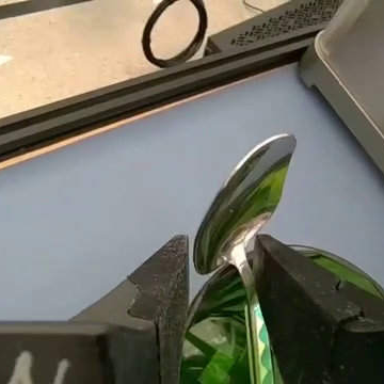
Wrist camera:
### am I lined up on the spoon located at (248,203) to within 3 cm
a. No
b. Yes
b

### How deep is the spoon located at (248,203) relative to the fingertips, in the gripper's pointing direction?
1.0 cm

